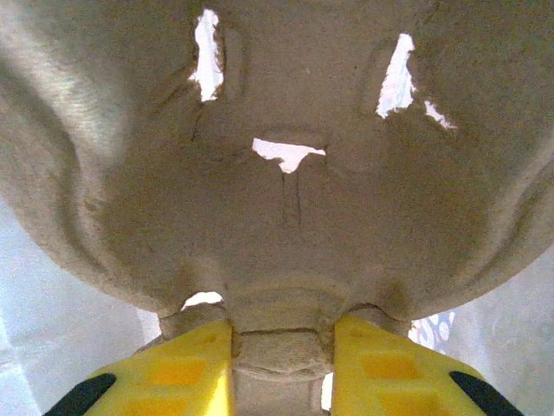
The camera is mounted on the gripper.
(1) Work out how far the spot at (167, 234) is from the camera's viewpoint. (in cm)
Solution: About 9.0 cm from the camera.
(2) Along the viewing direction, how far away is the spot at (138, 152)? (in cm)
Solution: About 7.8 cm.
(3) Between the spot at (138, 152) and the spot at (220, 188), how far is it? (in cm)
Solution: My estimate is 2.8 cm.
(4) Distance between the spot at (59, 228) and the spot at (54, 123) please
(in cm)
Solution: Close to 2.1 cm.
